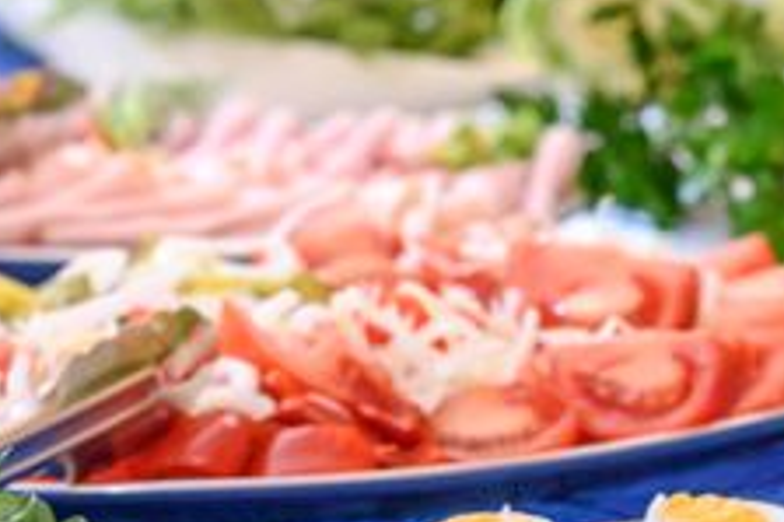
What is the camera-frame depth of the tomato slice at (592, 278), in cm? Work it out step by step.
Edges: (504, 277), (702, 286)
Actual size across the view ≈ 6.6 cm
Size in the image = √((702 - 504)² + (286 - 277)²) = 198 px
Focal length ≈ 5310 px
Depth = focal length · actual size / size in the image = 5310 · 6.6 / 198 = 177.0 cm
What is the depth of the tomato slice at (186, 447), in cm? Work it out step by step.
Edges: (88, 468), (255, 460)
Actual size across the view ≈ 5.2 cm
Size in the image = √((255 - 88)² + (468 - 460)²) = 167 px
Depth = focal length · actual size / size in the image = 5310 · 5.2 / 167 = 165.3 cm
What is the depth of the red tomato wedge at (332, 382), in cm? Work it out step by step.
Edges: (219, 341), (419, 408)
Actual size across the view ≈ 6.6 cm
Size in the image = √((419 - 219)² + (408 - 341)²) = 211 px
Depth = focal length · actual size / size in the image = 5310 · 6.6 / 211 = 166.1 cm
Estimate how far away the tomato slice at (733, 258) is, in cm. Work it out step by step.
Edges: (704, 267), (772, 246)
Actual size across the view ≈ 2.5 cm
Size in the image = √((772 - 704)² + (267 - 246)²) = 71 px
Depth = focal length · actual size / size in the image = 5310 · 2.5 / 71 = 187.0 cm
